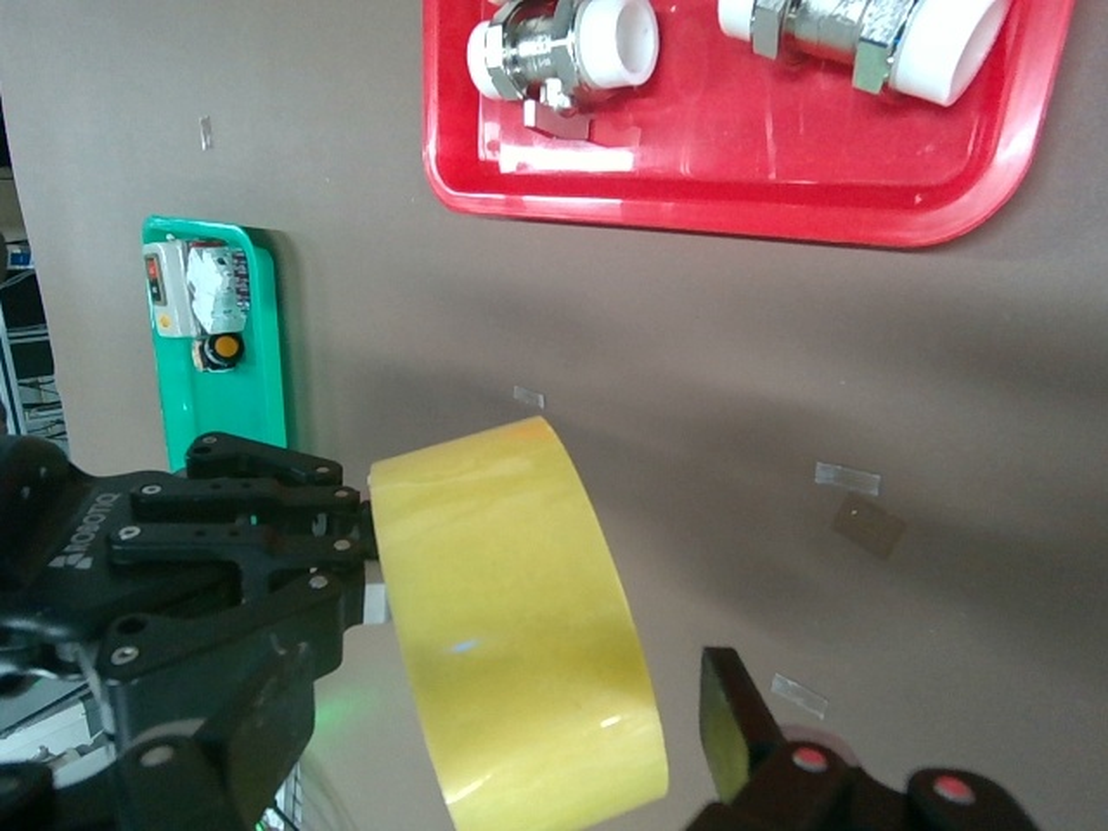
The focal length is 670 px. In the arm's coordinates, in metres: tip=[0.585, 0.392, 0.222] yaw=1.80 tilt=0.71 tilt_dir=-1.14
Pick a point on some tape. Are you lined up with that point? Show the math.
Tape: at (520, 606)
Spot straight below the gripper: (583, 615)
Gap right in the picture ≈ -0.014 m
Gap up in the picture ≈ 0.001 m
Picture right, in the arm's axes = (cos(yaw), sin(yaw)) = (cos(1.80), sin(1.80)) = (-0.227, 0.974)
Picture up, in the arm's axes = (-sin(yaw), cos(yaw)) = (-0.974, -0.227)
Move = gap right × picture right + gap up × picture up = -0.014 × (-0.227, 0.974) + 0.001 × (-0.974, -0.227) = (0.002, -0.014) m
New position = tip + move = (0.585, 0.392) + (0.002, -0.014) = (0.587, 0.378) m
Length of the move = √(0.002² + (-0.014)²) = 0.014 m
Lined up (within 0.02 m)? 0.014 < 0.02, so yes
